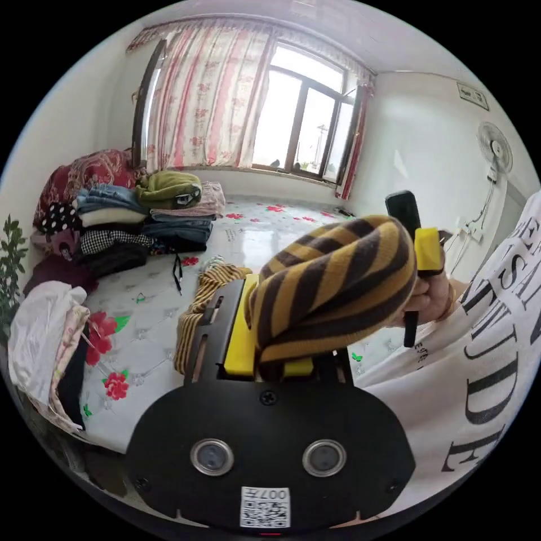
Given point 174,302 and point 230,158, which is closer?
point 174,302

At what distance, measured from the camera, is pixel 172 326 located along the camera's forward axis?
19.91 inches

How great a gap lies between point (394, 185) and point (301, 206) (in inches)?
64.97

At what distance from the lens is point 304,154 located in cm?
234.7

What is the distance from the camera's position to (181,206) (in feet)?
2.44

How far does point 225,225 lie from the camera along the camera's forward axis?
134.4 centimetres

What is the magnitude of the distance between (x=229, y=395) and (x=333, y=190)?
323.0 cm

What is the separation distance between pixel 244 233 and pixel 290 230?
1.528 ft

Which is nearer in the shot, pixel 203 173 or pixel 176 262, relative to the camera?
pixel 176 262

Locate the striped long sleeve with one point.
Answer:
(332, 293)

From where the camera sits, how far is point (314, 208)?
2.60 m

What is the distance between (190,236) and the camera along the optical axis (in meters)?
0.85

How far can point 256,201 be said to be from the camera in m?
2.22

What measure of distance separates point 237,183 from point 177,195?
163.4 centimetres

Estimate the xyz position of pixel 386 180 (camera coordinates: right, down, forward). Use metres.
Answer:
(1.900, -1.592, 1.969)

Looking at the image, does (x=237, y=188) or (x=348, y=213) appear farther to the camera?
(x=348, y=213)

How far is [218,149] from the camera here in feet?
5.46

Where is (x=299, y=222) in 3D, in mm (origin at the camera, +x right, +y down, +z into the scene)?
(301, -605, 1752)
